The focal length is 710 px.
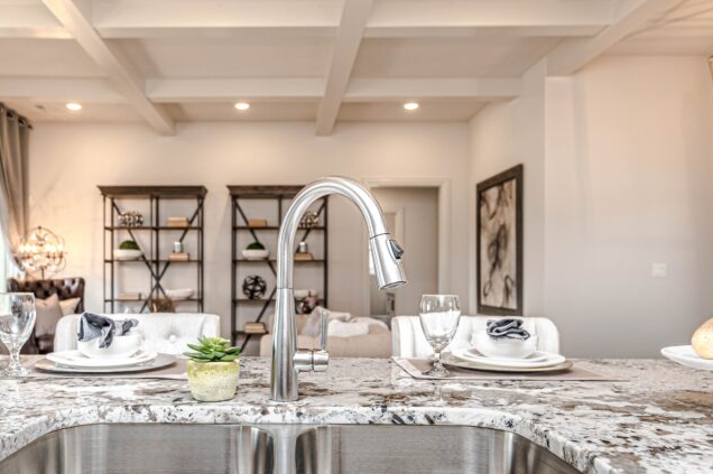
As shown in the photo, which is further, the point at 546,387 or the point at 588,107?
the point at 588,107

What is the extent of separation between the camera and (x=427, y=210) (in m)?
8.20

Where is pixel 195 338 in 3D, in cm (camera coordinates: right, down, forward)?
(-48, 30, 208)

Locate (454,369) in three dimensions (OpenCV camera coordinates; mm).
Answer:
(202, 274, 1517)

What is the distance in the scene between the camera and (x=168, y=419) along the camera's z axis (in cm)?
105

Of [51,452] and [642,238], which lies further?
[642,238]

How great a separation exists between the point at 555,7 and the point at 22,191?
17.0 feet

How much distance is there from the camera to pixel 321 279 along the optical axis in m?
7.27

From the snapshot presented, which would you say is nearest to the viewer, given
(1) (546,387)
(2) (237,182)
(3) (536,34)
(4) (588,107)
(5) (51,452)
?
(5) (51,452)

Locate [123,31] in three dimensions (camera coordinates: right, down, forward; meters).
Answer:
(-1.36, -1.20, 3.97)

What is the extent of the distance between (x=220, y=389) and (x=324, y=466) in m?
0.20

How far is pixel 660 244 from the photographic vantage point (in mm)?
5109

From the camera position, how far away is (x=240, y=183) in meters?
7.23

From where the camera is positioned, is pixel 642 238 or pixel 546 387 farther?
pixel 642 238

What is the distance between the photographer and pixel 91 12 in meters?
3.85

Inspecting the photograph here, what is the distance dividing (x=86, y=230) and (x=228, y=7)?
3898 millimetres

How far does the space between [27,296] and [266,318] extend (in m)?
5.84

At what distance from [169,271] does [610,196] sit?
426 centimetres

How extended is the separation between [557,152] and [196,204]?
145 inches

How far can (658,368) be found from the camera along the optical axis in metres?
1.62

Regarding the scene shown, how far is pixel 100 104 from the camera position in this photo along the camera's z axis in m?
6.28

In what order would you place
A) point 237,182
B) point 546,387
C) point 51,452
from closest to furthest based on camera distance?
1. point 51,452
2. point 546,387
3. point 237,182

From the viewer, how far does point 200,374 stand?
1.09 meters
